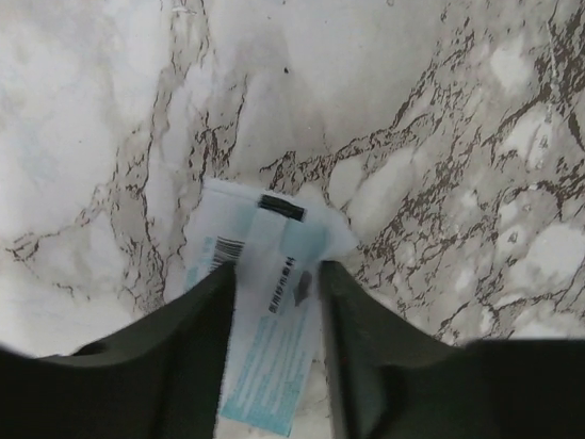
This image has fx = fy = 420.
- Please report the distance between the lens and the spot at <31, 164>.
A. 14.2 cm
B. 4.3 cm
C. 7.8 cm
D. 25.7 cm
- A. 14.2 cm
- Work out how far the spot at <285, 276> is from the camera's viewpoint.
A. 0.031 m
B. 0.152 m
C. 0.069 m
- B. 0.152 m
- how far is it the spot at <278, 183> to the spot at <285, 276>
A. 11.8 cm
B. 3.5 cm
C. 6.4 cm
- B. 3.5 cm
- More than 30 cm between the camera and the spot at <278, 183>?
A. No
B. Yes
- A. No
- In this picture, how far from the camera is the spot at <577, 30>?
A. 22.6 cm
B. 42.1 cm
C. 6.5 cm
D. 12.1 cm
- D. 12.1 cm
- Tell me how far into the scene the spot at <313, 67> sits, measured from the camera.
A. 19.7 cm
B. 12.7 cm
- B. 12.7 cm
